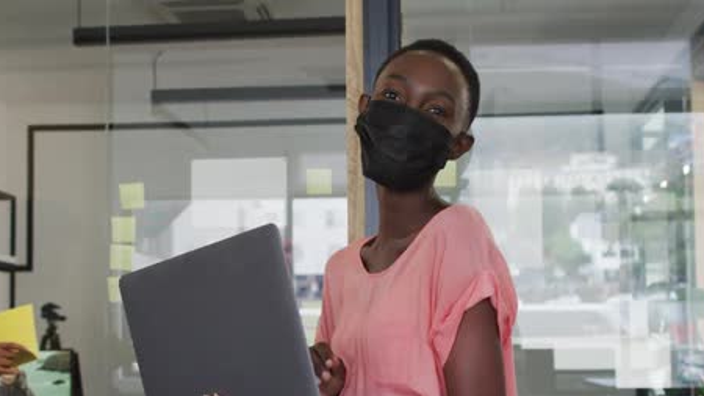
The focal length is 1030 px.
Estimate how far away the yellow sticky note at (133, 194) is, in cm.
322.9
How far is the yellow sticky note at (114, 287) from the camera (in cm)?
315.0
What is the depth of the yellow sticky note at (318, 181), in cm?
311.6
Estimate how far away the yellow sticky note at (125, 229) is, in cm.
318.4
